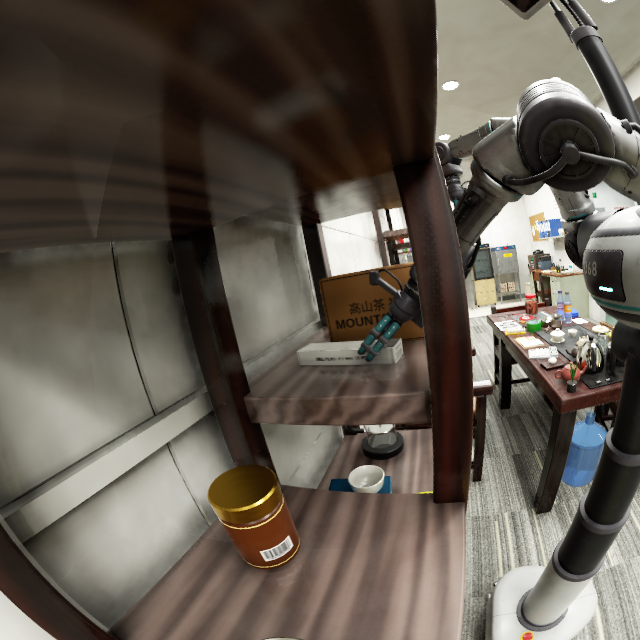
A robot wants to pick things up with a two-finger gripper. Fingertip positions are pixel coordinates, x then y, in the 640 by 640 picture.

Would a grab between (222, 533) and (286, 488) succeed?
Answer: Yes

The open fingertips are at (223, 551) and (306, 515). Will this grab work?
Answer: No

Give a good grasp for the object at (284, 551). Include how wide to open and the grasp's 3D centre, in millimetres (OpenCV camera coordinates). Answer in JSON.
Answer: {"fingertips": [[212, 519], [287, 491]], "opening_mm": 90, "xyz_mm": [-75, 200, 262]}

